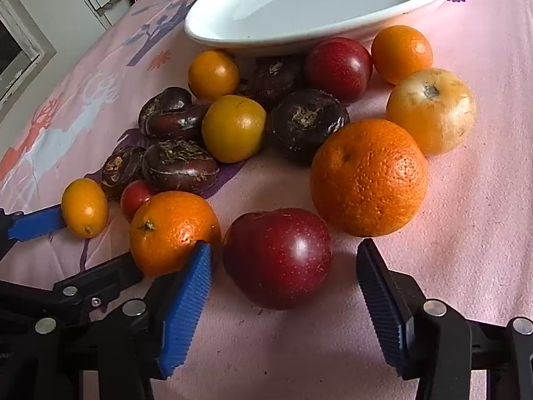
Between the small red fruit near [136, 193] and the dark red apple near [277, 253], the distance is 9.5 centimetres.
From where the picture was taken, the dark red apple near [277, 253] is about 10.1 centimetres away.
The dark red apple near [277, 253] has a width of 4.0 centimetres.
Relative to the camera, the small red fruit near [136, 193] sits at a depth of 15.6 centimetres.
